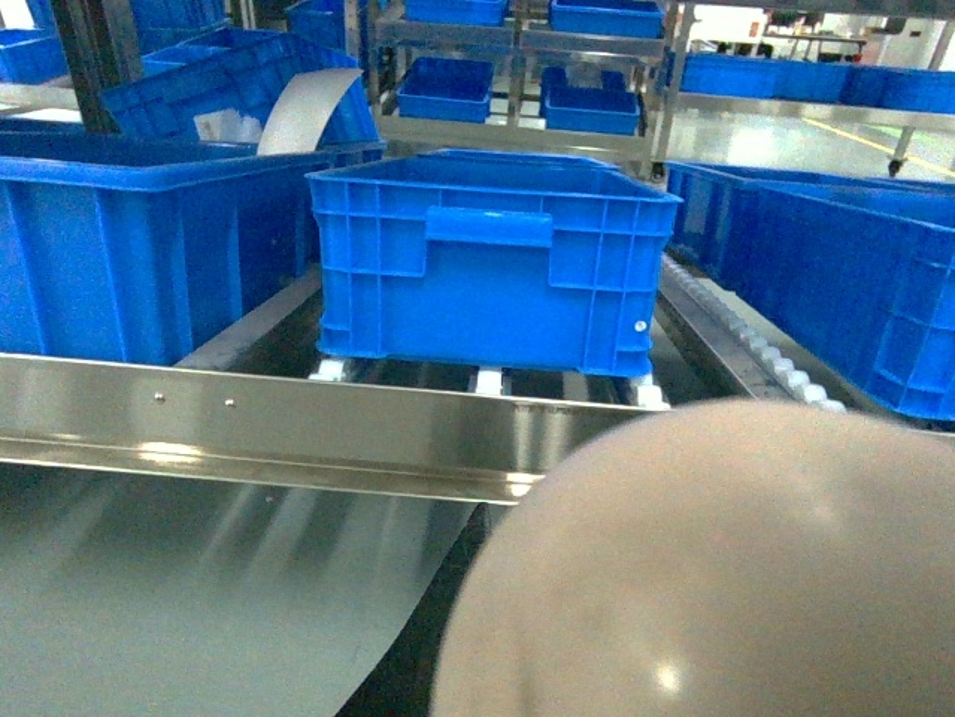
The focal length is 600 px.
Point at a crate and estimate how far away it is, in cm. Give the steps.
Pixel: (466, 257)
Edges: (320, 246), (658, 271)
Size in the image = √((658 - 320)² + (271 - 246)²) = 339 px
Actual size ≈ 28.9 cm
Depth = focal length × actual size / size in the image = 600 × 28.9 / 339 = 51.2 cm
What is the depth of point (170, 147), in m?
0.826
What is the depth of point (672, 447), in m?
0.075
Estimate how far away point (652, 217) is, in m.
0.487
